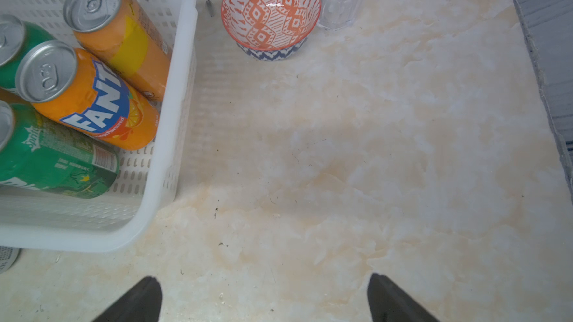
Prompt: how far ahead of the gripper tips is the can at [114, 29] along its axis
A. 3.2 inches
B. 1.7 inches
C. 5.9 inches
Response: C

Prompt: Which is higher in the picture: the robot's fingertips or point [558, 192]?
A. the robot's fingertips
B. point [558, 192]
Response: B

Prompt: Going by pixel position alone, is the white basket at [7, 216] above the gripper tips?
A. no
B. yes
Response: B

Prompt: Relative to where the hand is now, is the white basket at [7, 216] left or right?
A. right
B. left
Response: B

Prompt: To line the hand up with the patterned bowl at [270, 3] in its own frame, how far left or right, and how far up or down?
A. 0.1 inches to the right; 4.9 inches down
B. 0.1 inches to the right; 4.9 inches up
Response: B

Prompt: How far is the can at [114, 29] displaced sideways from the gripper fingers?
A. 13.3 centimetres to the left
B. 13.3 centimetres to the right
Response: A

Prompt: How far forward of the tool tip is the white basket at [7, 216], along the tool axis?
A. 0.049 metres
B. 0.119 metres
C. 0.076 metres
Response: C

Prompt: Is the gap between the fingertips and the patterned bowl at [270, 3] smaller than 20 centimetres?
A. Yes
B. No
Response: B

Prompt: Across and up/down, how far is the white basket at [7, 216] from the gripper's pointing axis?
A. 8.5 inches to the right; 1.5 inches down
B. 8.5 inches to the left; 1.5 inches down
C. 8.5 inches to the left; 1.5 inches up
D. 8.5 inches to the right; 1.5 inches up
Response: B

